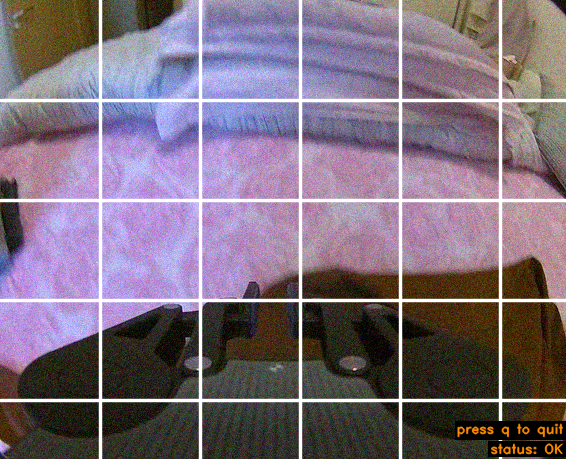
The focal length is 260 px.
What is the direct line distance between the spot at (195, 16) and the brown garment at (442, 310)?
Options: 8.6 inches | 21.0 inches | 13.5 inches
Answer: 21.0 inches
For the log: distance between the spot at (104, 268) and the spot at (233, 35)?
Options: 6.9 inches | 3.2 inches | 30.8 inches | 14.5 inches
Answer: 14.5 inches
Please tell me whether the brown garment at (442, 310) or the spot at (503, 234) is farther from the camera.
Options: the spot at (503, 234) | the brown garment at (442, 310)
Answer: the spot at (503, 234)
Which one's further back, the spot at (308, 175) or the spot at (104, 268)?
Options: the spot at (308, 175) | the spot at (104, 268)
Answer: the spot at (308, 175)
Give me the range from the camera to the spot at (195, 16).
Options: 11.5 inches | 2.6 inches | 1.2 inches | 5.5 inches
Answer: 11.5 inches
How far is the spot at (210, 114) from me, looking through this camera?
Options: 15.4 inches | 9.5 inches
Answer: 15.4 inches
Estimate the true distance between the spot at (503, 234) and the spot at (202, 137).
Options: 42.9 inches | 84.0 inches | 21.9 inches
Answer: 21.9 inches
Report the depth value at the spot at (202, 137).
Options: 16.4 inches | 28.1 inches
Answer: 16.4 inches
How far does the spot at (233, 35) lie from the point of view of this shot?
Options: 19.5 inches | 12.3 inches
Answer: 12.3 inches
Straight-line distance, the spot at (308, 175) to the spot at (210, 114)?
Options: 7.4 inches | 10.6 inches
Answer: 7.4 inches
